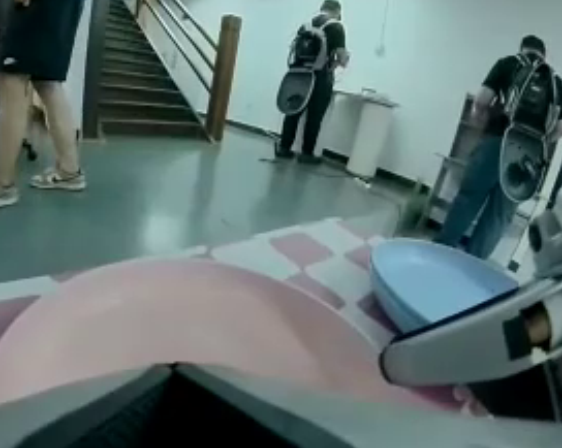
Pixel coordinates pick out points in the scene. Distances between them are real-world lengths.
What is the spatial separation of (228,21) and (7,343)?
3.251 meters

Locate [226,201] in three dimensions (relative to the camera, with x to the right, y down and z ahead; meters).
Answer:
(-0.287, -0.123, 1.663)

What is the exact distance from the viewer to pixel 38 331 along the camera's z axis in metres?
0.145

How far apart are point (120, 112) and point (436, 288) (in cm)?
285.9

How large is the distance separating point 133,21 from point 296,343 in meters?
4.821

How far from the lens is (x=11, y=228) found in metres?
0.821

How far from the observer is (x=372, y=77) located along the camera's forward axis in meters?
3.294

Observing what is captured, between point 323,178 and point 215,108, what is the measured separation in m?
1.258

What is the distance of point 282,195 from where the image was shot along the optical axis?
79.60 inches

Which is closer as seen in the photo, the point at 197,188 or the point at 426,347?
the point at 426,347

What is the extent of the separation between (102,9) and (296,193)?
196.0cm

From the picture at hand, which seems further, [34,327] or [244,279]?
[244,279]

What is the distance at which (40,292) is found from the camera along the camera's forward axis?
0.198 meters

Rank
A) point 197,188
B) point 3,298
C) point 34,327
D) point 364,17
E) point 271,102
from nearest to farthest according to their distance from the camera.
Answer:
1. point 34,327
2. point 3,298
3. point 197,188
4. point 364,17
5. point 271,102

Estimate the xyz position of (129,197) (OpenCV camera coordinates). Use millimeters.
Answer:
(-712, -130, 1356)

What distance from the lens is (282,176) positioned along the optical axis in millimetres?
2420

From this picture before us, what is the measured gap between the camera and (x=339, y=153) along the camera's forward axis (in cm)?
359.4

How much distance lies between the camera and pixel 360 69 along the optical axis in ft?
10.961

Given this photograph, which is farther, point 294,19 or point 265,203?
point 294,19

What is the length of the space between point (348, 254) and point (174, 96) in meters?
3.257

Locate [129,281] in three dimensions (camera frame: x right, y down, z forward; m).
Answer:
(-0.116, 0.047, 0.221)

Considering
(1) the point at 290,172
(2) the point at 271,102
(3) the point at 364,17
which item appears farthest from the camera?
(2) the point at 271,102

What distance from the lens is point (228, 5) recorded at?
13.427 ft
